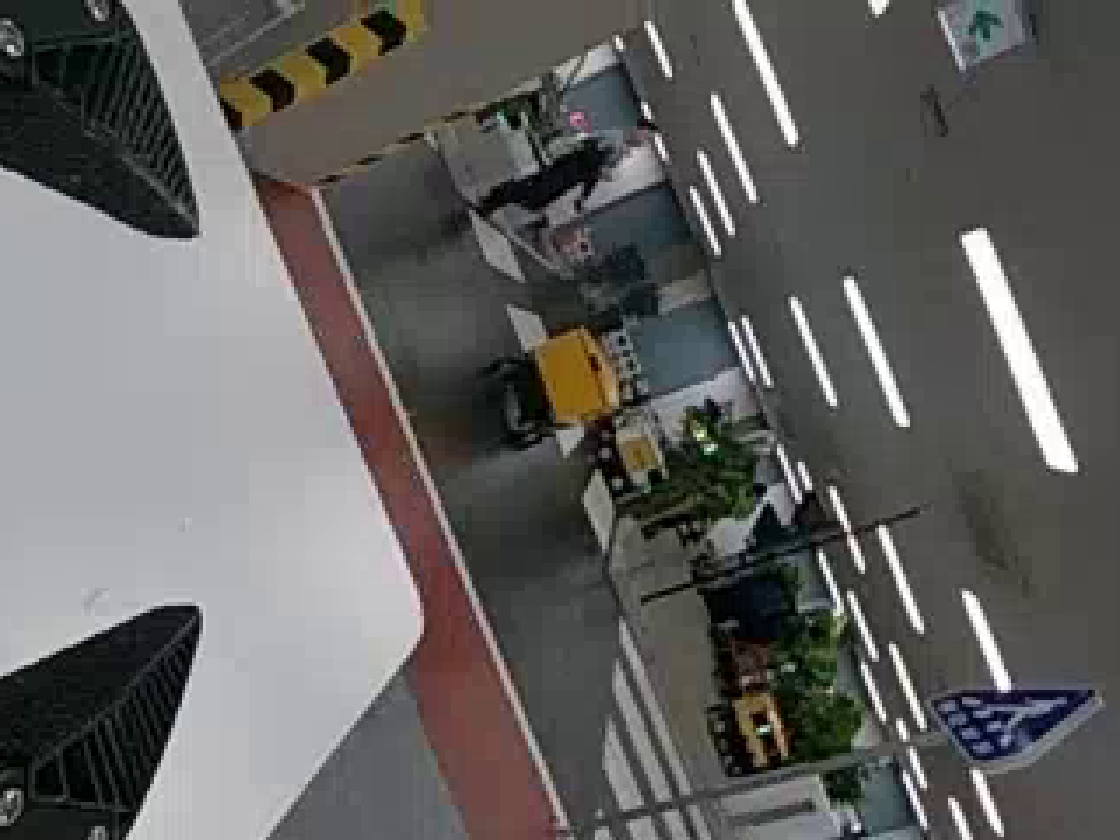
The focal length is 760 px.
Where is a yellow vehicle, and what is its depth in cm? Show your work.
Location: (561, 393)
Endpoints: (538, 347), (570, 425)
Size in pixels = √((570 − 538)² + (425 − 347)²) = 84 px
Real size ≈ 54.5 cm
Distance = focal length × real size ÷ size in pixels = 760 × 54.5 ÷ 84 = 493.1 cm
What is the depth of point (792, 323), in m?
8.992
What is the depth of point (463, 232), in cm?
643.9
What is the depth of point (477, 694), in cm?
291.0
